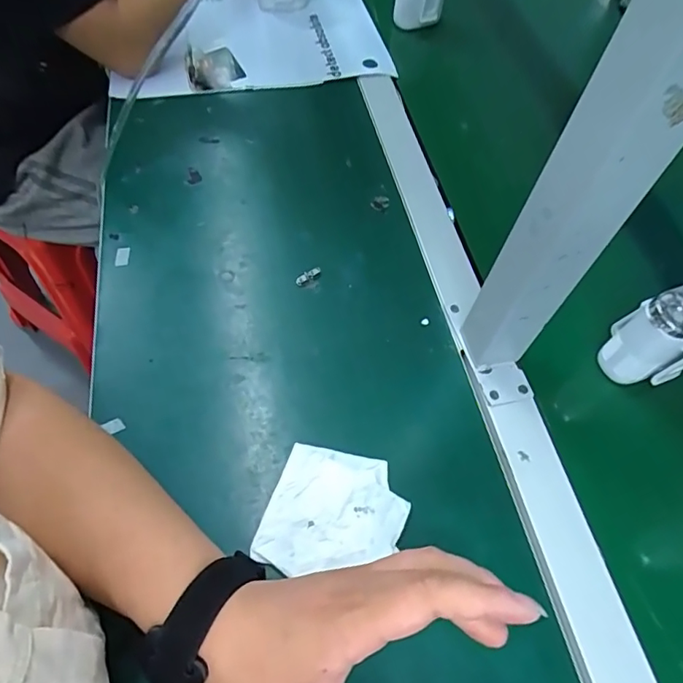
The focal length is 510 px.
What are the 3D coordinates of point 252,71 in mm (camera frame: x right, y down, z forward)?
(-132, -403, 742)

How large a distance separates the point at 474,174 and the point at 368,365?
2.842 ft

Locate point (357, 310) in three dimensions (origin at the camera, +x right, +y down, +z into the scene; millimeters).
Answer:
(13, -27, 445)

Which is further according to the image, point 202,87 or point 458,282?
point 202,87

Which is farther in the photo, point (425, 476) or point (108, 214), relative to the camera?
point (108, 214)

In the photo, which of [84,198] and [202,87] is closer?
[202,87]

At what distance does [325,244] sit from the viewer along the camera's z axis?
0.476 meters

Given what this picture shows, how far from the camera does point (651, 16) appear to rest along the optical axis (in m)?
0.207

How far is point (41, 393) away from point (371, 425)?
0.236 meters

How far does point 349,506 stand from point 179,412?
14.6cm

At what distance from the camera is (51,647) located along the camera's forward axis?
0.199 metres

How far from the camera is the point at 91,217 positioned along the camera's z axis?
0.733m

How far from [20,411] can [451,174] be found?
102.7 cm

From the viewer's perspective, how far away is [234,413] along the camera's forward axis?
0.388m

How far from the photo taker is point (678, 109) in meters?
0.224

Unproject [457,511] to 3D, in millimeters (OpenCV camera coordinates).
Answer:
(82, 121, 369)

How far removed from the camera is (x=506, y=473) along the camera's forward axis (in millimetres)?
382

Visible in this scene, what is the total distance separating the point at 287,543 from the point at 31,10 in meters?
0.575

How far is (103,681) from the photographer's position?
0.746 ft

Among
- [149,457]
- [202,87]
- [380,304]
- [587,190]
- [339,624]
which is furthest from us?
[202,87]

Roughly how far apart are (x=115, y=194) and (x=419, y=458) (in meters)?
0.377

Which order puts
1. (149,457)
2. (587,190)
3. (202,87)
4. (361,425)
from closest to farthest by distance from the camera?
(587,190), (149,457), (361,425), (202,87)

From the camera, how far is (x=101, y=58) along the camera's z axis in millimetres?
585
